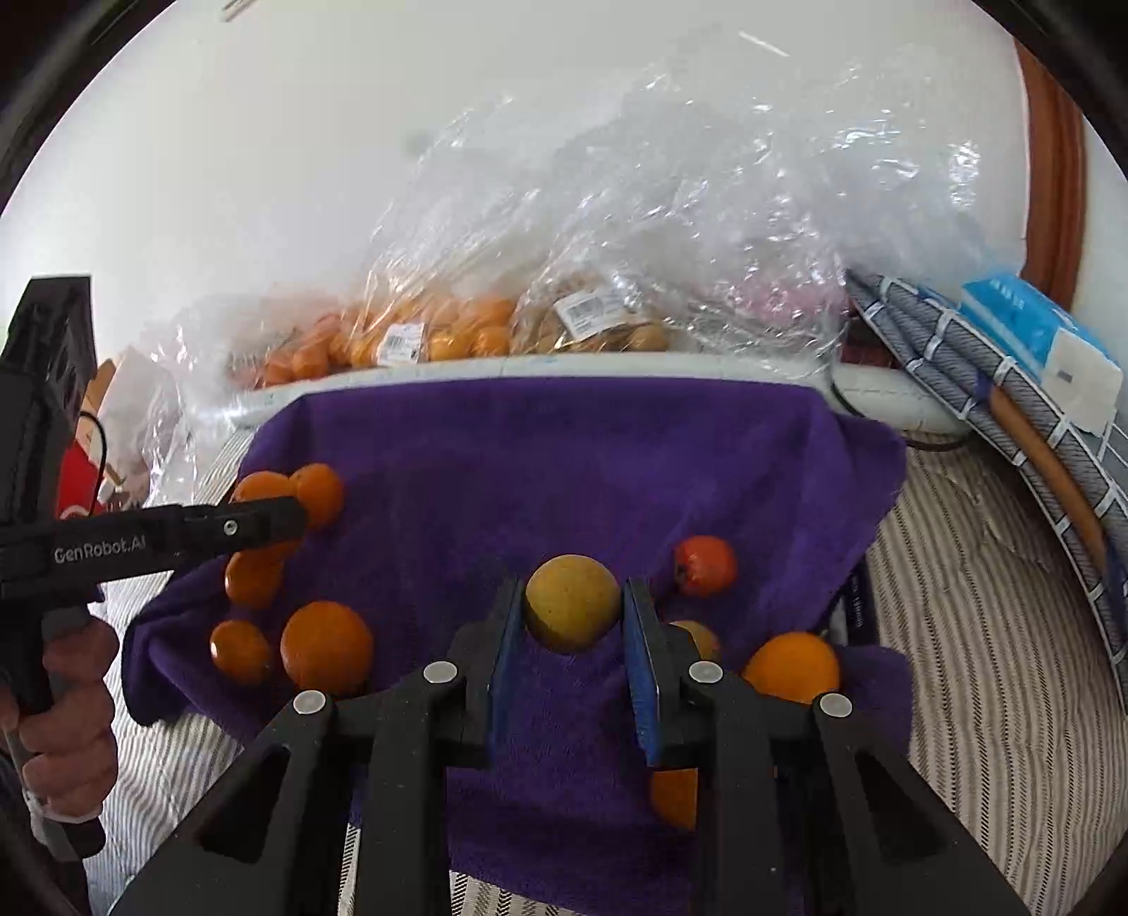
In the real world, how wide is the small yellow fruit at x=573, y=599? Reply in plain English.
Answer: A gripper closing on the small yellow fruit at x=573, y=599 needs an opening of about 0.026 m.
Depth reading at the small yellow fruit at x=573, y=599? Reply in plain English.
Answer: Seen from the camera, the small yellow fruit at x=573, y=599 lies at a depth of 0.106 m.
